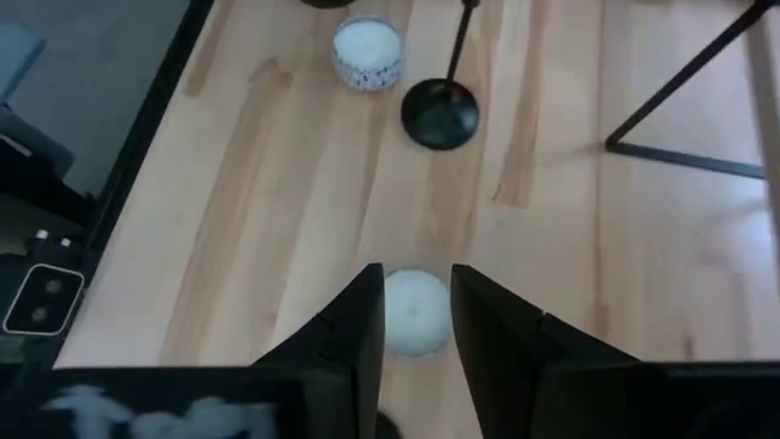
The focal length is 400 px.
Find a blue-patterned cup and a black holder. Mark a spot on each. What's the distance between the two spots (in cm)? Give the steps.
Blue-patterned cup: at (367, 49), depth: about 32.5 cm
Black holder: at (440, 107), depth: about 33.4 cm
Difference in the image plane: about 7.6 cm
Depth difference = 33.4 - 32.5 = 0.9 cm
Total distance = sqrt(difference in the image plane^2 + depth difference^2) = sqrt(7.6^2 + 0.9^2) = 7.7 cm
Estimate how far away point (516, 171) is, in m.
0.34
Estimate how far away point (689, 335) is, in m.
0.30
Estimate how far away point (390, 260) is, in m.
0.31
